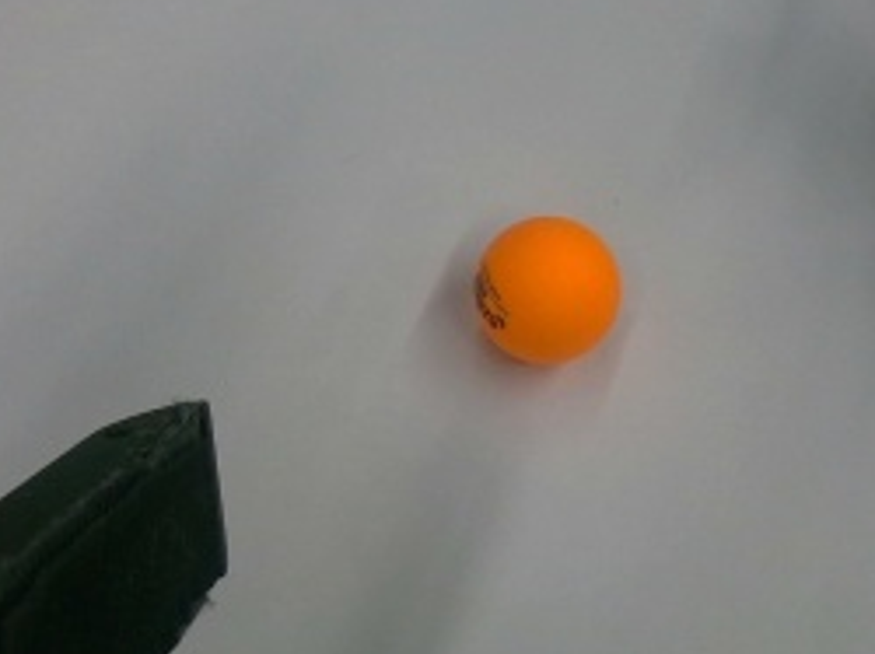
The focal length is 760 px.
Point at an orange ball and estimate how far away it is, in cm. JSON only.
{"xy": [547, 288], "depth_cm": 19.6}
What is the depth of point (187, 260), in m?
0.23
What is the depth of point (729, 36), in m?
0.29
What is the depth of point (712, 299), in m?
0.25
